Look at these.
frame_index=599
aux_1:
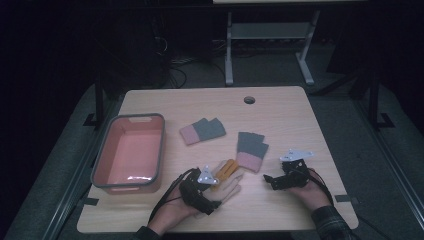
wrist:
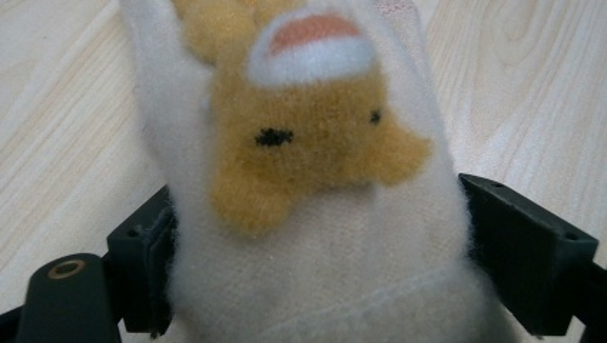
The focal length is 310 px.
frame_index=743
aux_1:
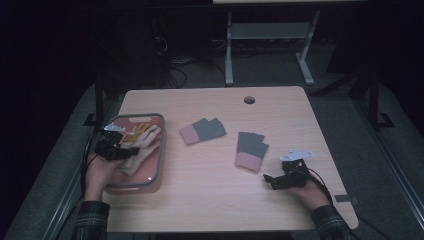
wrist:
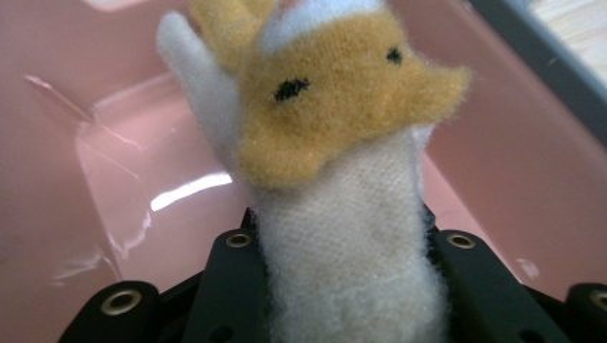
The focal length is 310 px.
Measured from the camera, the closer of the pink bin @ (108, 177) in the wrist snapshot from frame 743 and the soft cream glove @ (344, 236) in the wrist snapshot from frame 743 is the soft cream glove.
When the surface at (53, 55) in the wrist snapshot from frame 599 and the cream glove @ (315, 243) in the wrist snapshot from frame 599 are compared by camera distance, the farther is the surface at (53, 55) in the wrist snapshot from frame 599.
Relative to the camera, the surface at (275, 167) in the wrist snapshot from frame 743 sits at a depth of 0.064 meters.
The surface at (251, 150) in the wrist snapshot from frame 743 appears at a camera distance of 0.066 meters.
